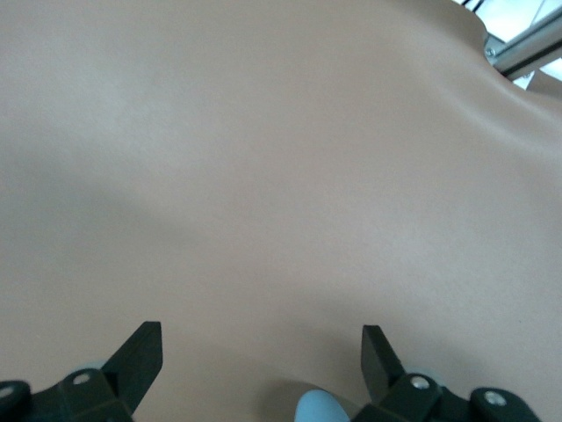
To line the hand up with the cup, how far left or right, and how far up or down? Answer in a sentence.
To line the gripper up with the cup, it should move 0.054 m to the right and 0.190 m down.

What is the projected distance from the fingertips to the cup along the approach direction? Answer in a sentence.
To be level with the cup, the gripper must still advance 0.224 m.

